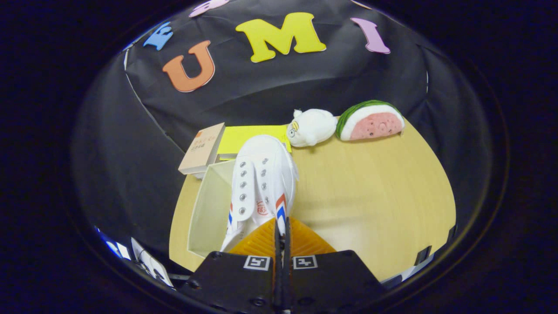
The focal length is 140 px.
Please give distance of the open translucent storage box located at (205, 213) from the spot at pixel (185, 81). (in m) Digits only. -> 0.706
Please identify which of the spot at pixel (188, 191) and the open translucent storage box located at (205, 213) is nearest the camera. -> open translucent storage box located at (205, 213)
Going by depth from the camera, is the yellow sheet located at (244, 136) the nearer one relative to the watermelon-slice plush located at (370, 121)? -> no
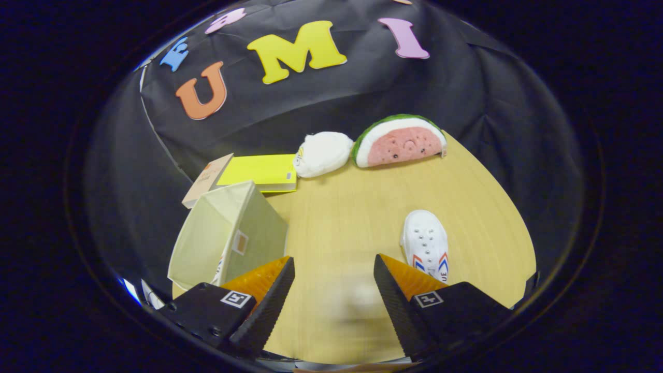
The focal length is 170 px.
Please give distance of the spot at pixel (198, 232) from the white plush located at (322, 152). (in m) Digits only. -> 0.419
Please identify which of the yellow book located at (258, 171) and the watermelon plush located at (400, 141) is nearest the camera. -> watermelon plush
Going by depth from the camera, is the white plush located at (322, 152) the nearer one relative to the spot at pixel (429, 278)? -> no
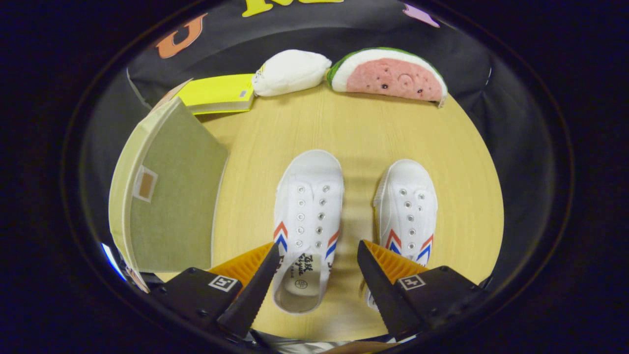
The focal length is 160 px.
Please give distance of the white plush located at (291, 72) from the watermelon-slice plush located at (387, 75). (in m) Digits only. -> 0.203
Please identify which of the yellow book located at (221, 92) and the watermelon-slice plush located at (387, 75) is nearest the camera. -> watermelon-slice plush
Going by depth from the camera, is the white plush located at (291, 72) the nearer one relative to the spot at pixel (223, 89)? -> yes
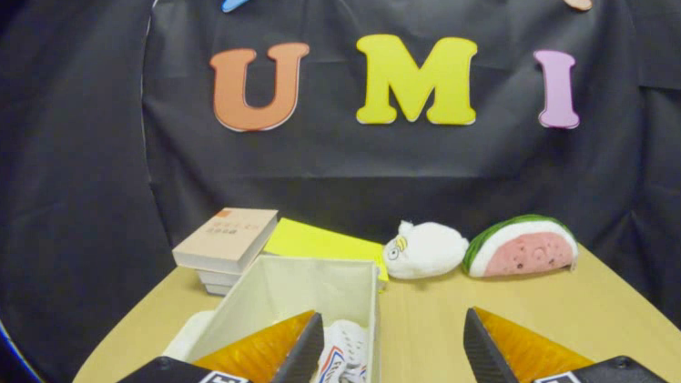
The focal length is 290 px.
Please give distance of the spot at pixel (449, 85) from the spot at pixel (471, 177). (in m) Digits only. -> 0.327
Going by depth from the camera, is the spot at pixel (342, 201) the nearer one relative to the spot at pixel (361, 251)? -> no
